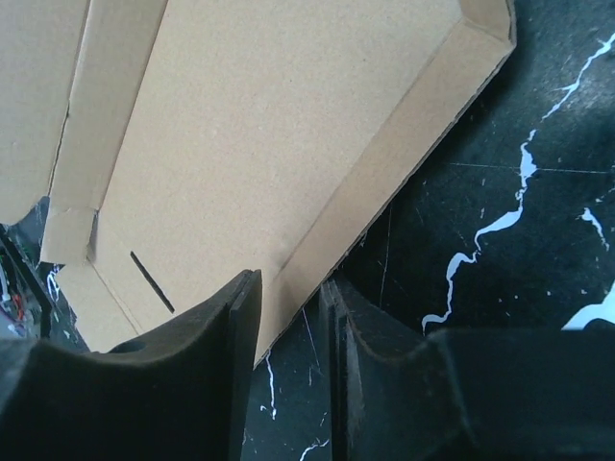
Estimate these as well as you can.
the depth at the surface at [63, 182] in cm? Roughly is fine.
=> About 22 cm
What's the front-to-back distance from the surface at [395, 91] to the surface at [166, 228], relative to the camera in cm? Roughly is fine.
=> About 9 cm
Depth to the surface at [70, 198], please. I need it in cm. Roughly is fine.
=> About 23 cm
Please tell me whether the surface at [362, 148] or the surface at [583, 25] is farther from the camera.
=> The surface at [362, 148]
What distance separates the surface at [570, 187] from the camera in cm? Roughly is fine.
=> About 10 cm
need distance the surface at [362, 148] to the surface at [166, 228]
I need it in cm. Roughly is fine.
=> About 13 cm
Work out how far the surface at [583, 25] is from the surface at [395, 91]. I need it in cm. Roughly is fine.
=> About 5 cm
